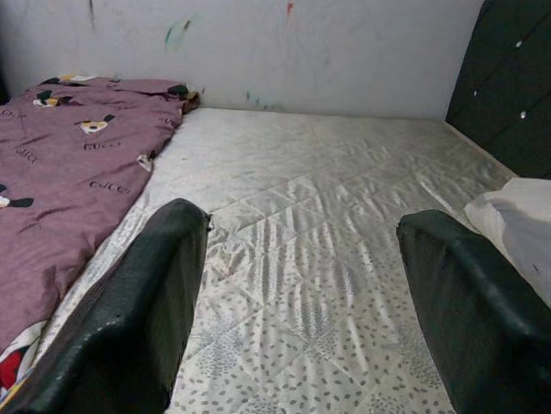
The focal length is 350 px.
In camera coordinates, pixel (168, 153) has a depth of 1.038 meters.
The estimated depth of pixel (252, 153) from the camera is 1.075 meters.
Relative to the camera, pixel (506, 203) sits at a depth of 0.740 meters.
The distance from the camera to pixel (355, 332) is 0.544 meters.
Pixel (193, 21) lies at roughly 1.295 meters from the camera.
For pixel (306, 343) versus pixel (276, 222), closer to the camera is pixel (306, 343).
